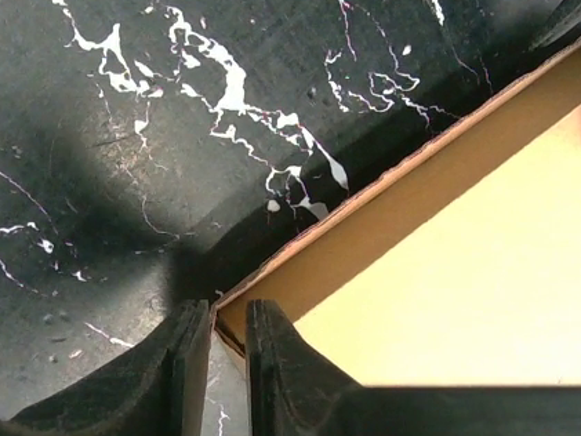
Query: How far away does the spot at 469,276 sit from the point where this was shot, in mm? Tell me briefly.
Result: Measured from the camera, the spot at 469,276 is 188 mm away.
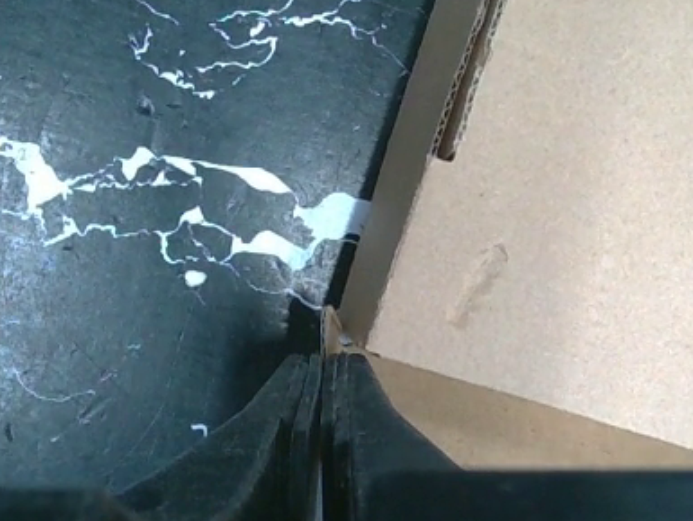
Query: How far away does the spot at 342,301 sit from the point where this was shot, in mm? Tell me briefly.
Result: Measured from the camera, the spot at 342,301 is 166 mm away.
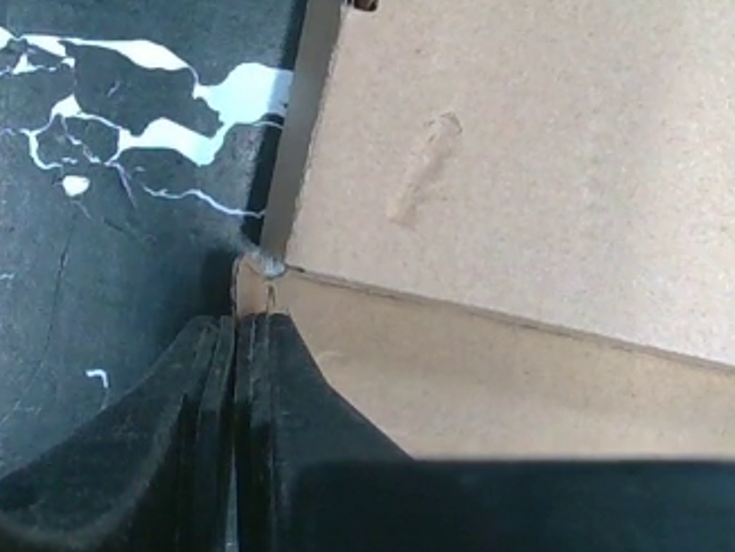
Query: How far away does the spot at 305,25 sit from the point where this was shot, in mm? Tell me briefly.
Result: Measured from the camera, the spot at 305,25 is 157 mm away.
